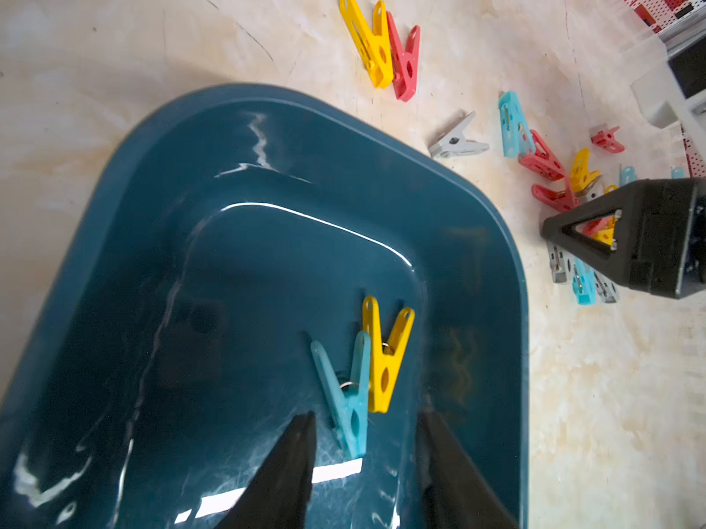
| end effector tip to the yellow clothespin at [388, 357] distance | 2.6 inches |
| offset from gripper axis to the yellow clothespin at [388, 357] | right 0.5 inches, down 1.0 inches |
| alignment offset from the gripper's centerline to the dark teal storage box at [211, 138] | left 2.0 inches, up 3.1 inches |
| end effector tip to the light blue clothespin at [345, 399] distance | 2.0 inches |
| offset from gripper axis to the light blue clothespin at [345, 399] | left 0.4 inches, down 1.3 inches |
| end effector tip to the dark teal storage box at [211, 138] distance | 4.0 inches |
